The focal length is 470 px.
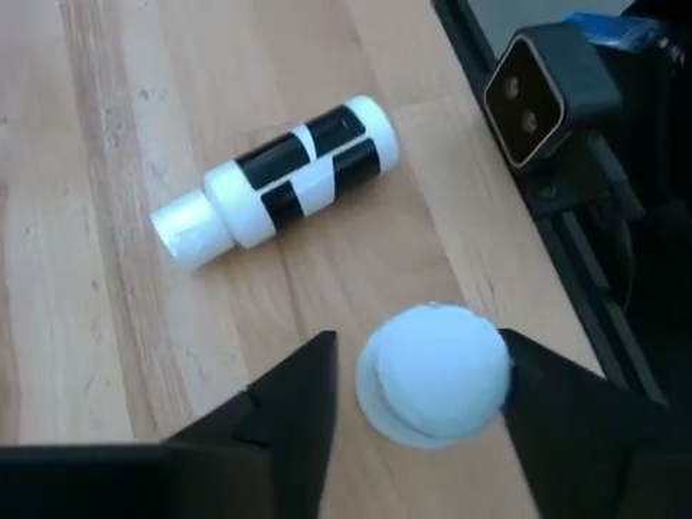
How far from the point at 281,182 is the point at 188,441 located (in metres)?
0.13

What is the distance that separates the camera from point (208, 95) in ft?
0.75

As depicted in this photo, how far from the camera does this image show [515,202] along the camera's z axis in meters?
0.21

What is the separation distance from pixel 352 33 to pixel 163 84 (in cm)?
9.7

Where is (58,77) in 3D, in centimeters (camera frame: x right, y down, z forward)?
(-13.7, -8.7, 22.9)

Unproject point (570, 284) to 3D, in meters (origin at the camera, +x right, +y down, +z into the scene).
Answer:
(0.099, 0.011, 0.200)

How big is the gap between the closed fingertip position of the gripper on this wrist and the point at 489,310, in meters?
0.10

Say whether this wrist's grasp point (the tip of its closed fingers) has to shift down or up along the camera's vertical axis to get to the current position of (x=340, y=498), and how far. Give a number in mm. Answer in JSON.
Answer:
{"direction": "down", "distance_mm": 70}

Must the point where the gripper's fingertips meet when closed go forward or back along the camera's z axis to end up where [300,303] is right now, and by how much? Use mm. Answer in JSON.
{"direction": "forward", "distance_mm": 89}

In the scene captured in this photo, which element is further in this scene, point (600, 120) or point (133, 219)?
point (133, 219)

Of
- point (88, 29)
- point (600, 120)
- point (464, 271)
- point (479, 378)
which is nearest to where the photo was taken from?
point (479, 378)

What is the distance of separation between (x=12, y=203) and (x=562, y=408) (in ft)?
0.76

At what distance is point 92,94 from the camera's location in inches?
8.92

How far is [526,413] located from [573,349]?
125 mm

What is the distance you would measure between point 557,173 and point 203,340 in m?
0.16

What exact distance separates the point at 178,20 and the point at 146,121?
6.0 cm

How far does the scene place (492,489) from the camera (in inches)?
6.97

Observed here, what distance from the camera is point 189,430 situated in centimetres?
6.5

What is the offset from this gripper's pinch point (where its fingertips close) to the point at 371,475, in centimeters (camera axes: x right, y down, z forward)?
(-0.6, 6.3, 6.9)

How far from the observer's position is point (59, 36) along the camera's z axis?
237 millimetres

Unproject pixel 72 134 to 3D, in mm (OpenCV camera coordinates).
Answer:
(-125, -57, 220)

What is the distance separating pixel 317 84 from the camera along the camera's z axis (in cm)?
23.2

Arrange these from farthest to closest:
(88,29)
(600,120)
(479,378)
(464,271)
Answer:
(88,29)
(464,271)
(600,120)
(479,378)

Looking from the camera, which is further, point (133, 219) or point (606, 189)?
point (133, 219)

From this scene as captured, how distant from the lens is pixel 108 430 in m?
0.18

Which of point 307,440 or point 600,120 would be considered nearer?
point 307,440

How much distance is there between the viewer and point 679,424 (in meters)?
0.06
